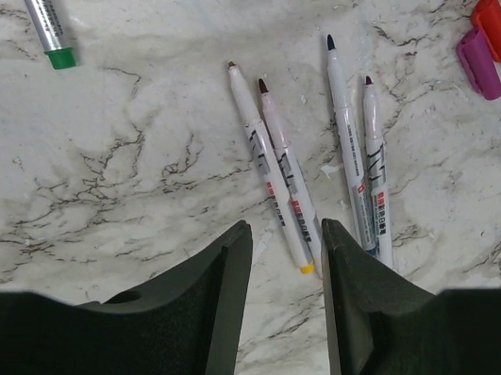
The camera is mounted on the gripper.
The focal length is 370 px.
**fingertips to the purple cap at column 473, row 49, forward component along the gripper's pointing direction only?**
roughly 9.8 cm

**Lateral offset, tool tip to the red cap at column 490, row 20?**
10.6 cm right

**In this wrist-cam shot, is the purple cap at column 473, row 49 on the left or the right side of the fingers?**
right

**Does the green cap at column 61, row 58 lie left or right of the jaws?**
left

